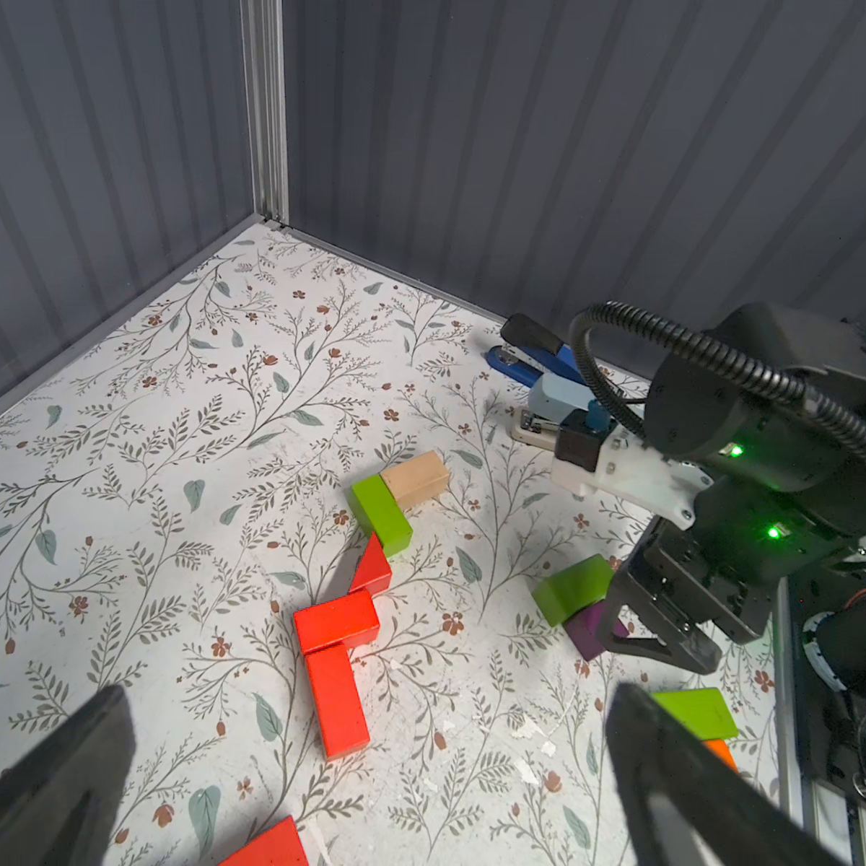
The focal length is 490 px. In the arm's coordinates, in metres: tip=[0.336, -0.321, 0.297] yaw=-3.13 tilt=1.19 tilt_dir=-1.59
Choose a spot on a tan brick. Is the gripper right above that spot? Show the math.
Tan brick: at (416, 475)
Spot straight below the gripper: (329, 828)
Error right in the picture: about 0.066 m
Error up in the picture: about 0.236 m
Picture right, in the arm's axes = (cos(yaw), sin(yaw)) = (cos(-3.13), sin(-3.13)) = (-1.000, -0.012)
Picture up, in the arm's axes = (-sin(yaw), cos(yaw)) = (0.012, -1.000)
Move = error right * picture right + error up * picture up = 0.066 * (-1.000, -0.012) + 0.236 * (0.012, -1.000) = (-0.063, -0.237) m
Target = tip + move = (0.336, -0.321) + (-0.063, -0.237) = (0.273, -0.558) m
Distance to move = sqrt((-0.063)^2 + (-0.237)^2) = 0.245 m
Lined up (within 0.02 m)? 0.245 >= 0.02, so no
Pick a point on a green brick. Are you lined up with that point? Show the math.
Green brick: at (383, 514)
Spot straight below the gripper: (329, 828)
Error right in the picture: about 0.034 m
Error up in the picture: about 0.197 m
Picture right, in the arm's axes = (cos(yaw), sin(yaw)) = (cos(-3.13), sin(-3.13)) = (-1.000, -0.012)
Picture up, in the arm's axes = (-sin(yaw), cos(yaw)) = (0.012, -1.000)
Move = error right * picture right + error up * picture up = 0.034 * (-1.000, -0.012) + 0.197 * (0.012, -1.000) = (-0.032, -0.197) m
Target = tip + move = (0.336, -0.321) + (-0.032, -0.197) = (0.304, -0.518) m
Distance to move = sqrt((-0.032)^2 + (-0.197)^2) = 0.200 m
Lined up (within 0.02 m)? 0.200 >= 0.02, so no
